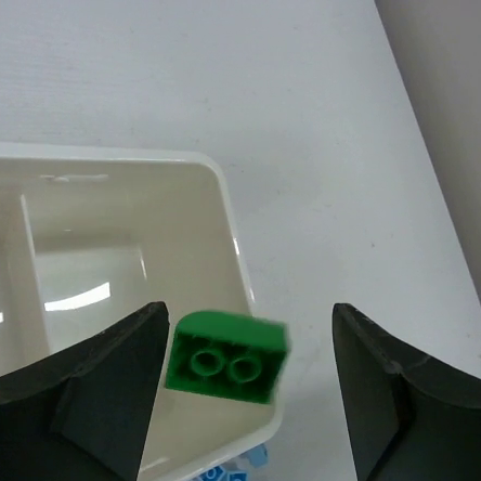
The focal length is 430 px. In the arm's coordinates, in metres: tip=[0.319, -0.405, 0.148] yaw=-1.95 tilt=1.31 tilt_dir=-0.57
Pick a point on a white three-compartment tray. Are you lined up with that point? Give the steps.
White three-compartment tray: at (51, 241)
Going straight down, the gripper lands at: (128, 360)
Error right in the image ~ -0.055 m
Error up in the image ~ 0.061 m
Image right, in the arm's axes = (cos(yaw), sin(yaw)) = (cos(-1.95), sin(-1.95)) = (-0.370, -0.929)
Image up, in the arm's axes = (-sin(yaw), cos(yaw)) = (0.929, -0.370)
Move = error right * image right + error up * image up = -0.055 * (-0.370, -0.929) + 0.061 * (0.929, -0.370) = (0.077, 0.029) m
New position = tip + move = (0.319, -0.405) + (0.077, 0.029) = (0.396, -0.376) m
Length of the move = sqrt(0.077**2 + 0.029**2) = 0.082 m
Lined up (within 0.02 m)? 0.082 >= 0.02, so no
